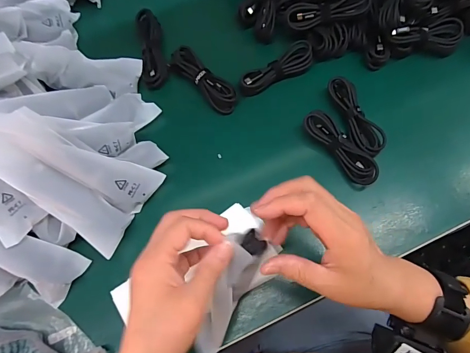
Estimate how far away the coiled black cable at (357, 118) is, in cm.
40.9
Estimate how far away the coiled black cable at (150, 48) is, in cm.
44.0
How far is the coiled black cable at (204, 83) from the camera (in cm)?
42.9
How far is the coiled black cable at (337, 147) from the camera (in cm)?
39.9
